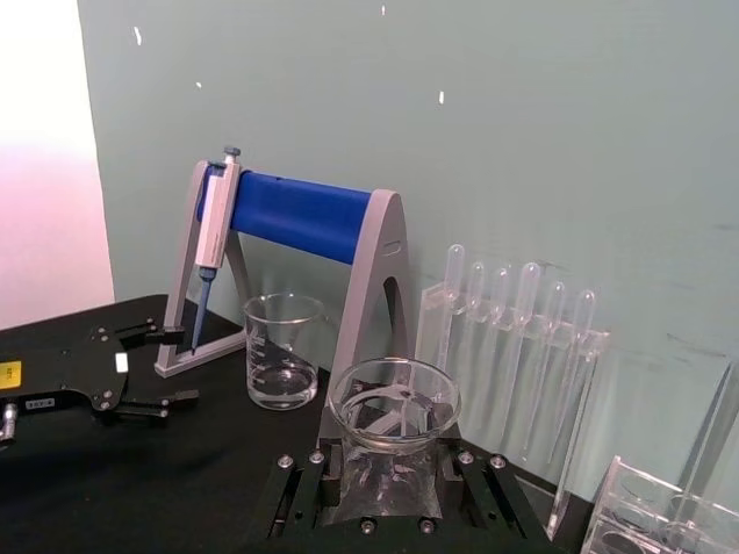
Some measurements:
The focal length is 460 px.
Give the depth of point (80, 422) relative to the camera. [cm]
Depth: 48.9 cm.
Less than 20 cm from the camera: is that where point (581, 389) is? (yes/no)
No
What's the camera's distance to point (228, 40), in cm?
Looks like 62.6 cm.
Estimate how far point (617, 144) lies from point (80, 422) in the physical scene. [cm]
About 58.7 cm, straight-line.
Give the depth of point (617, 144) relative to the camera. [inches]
Roughly 14.2 in from the viewpoint.
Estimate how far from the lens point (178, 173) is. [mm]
It's 781 mm away.
